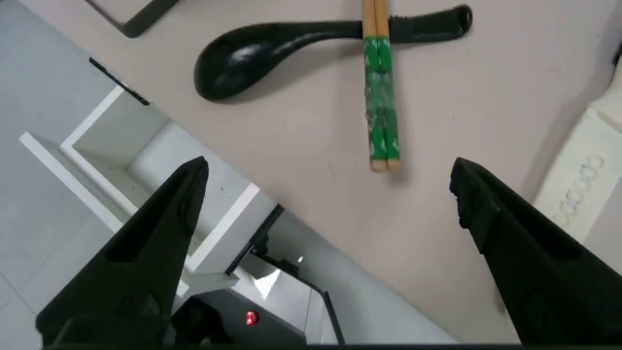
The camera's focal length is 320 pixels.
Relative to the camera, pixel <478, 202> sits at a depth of 4.0 inches.
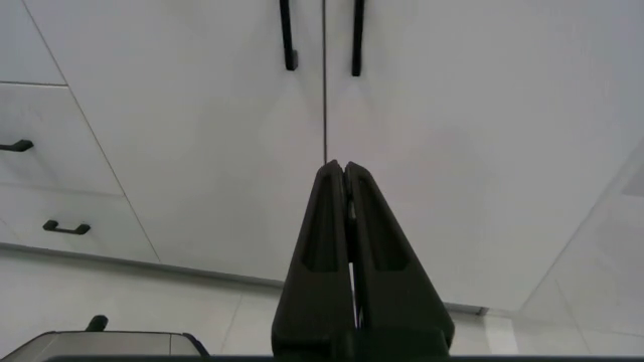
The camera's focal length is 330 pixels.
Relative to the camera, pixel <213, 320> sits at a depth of 29.6 inches.
